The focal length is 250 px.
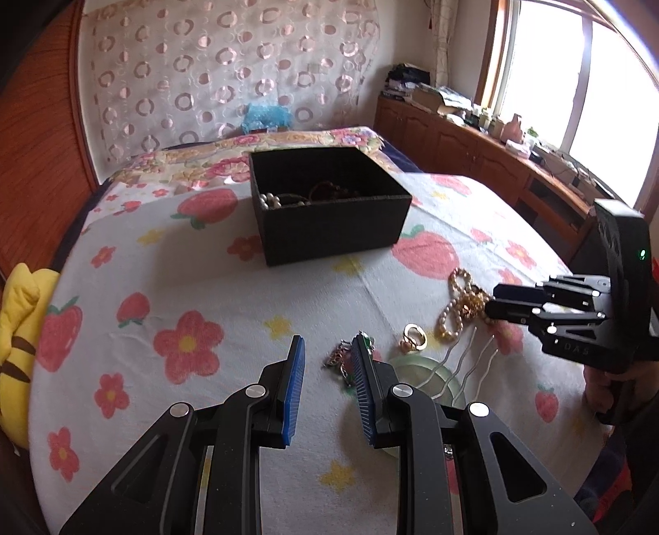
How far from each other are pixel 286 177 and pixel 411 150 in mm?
1792

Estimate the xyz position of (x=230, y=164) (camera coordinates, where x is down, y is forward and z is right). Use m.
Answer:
(-0.502, 0.963, -0.431)

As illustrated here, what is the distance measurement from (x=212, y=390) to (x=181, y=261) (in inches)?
4.93

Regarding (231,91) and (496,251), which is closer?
(496,251)

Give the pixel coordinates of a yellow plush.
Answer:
(21, 329)

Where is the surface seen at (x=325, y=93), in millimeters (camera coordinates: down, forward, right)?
(-1502, 1634, -31)

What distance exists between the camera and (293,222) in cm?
18.0

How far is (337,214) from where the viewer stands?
18.8cm

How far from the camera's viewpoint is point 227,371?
5.68 inches

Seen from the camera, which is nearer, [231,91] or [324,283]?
[324,283]

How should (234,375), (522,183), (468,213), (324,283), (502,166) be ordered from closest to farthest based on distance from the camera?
(234,375) < (324,283) < (468,213) < (522,183) < (502,166)

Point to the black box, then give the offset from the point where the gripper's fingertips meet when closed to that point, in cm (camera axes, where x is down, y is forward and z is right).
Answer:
(330, 206), offset (-8.9, 5.0, 0.1)

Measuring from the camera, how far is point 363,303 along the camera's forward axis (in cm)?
19.2

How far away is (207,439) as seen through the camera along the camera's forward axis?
62mm

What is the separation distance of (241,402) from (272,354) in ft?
0.290

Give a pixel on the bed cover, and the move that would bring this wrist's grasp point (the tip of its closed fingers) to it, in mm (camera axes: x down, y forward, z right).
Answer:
(206, 288), offset (-28, 55, -97)

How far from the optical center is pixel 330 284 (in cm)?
20.2

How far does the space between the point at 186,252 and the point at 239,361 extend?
0.124 metres

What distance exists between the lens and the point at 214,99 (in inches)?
54.45

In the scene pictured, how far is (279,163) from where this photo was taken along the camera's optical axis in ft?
0.845
